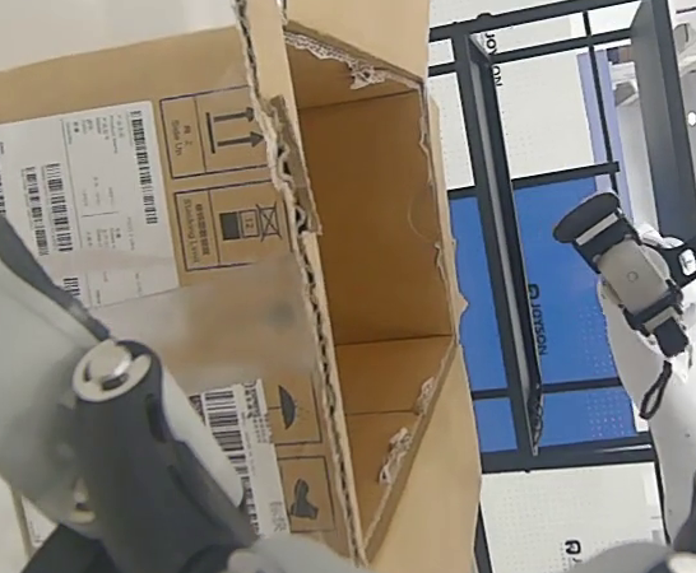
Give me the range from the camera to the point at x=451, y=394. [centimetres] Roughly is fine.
Maybe 49 centimetres.
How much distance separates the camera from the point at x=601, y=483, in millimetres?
Its depth is about 3254 millimetres.
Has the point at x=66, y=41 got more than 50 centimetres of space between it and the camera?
no
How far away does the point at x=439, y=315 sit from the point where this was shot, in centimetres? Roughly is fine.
I'd estimate 55 centimetres.
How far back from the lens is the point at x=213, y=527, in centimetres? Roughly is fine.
The camera is 8 centimetres from the point at x=213, y=527.
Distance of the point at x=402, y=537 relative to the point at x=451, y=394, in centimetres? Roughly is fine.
roughly 18 centimetres
